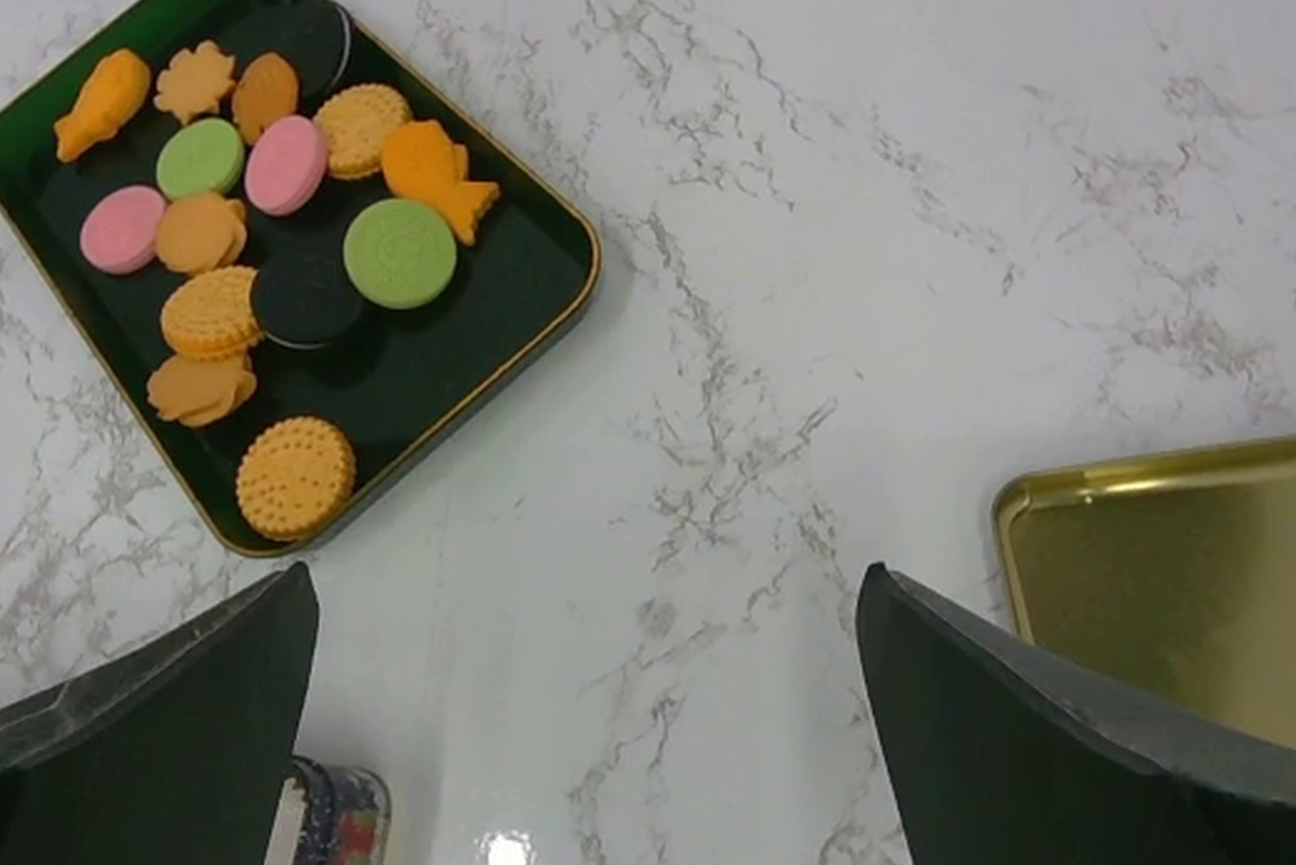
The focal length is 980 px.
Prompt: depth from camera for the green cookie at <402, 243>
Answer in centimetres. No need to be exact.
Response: The depth of the green cookie at <402, 243> is 39 cm.

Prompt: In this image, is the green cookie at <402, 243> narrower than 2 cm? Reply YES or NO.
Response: NO

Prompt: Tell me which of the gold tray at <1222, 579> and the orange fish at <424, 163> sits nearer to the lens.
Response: In the comparison between the gold tray at <1222, 579> and the orange fish at <424, 163>, the closer to the camera is the gold tray.

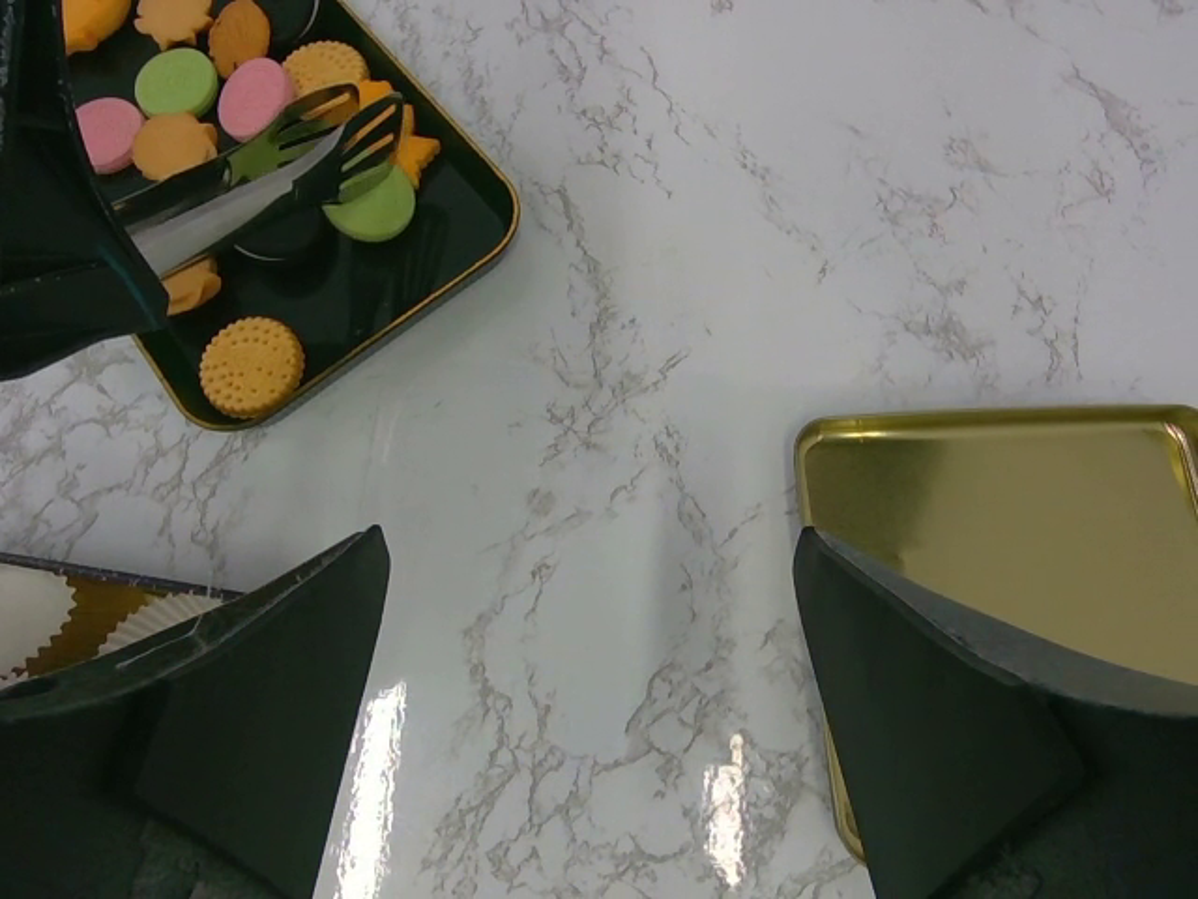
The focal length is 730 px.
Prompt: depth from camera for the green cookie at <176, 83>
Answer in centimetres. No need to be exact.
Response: The depth of the green cookie at <176, 83> is 39 cm.

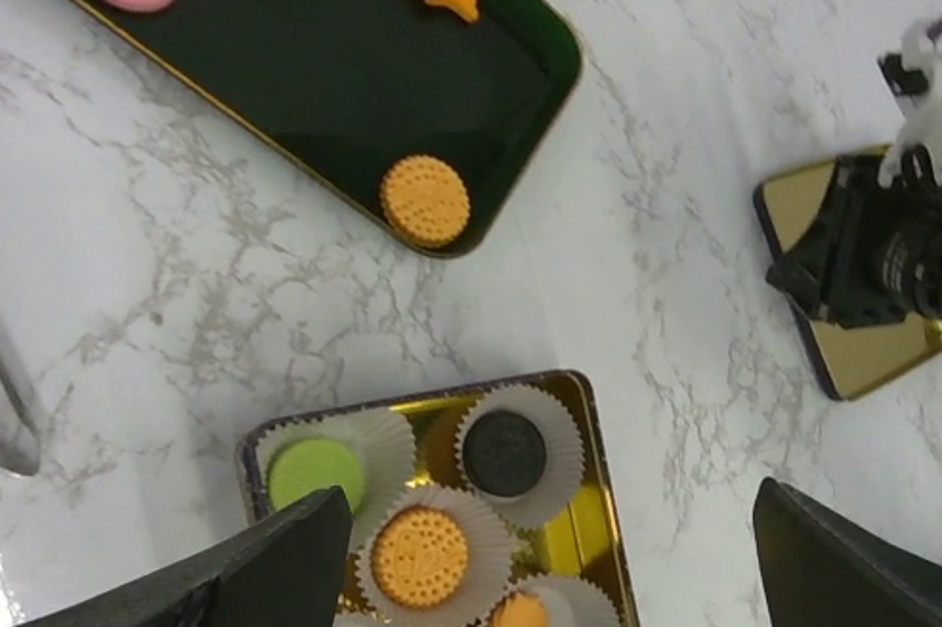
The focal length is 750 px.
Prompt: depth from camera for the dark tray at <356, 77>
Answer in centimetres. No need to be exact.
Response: The depth of the dark tray at <356, 77> is 40 cm.

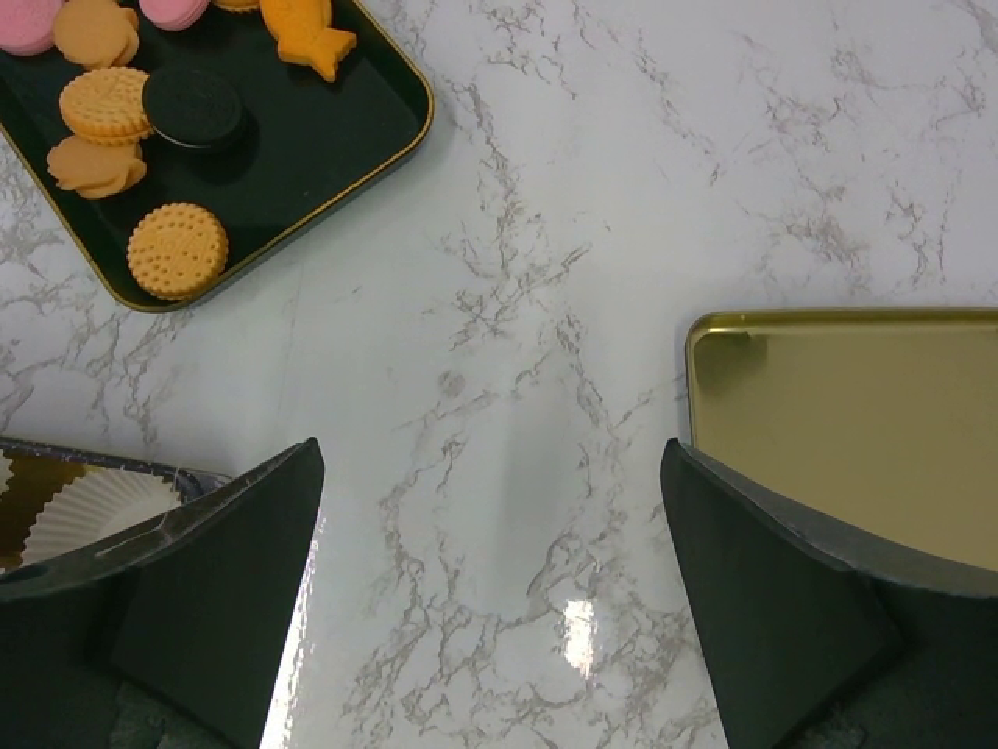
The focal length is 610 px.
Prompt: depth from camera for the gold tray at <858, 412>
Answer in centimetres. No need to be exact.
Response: The depth of the gold tray at <858, 412> is 28 cm.

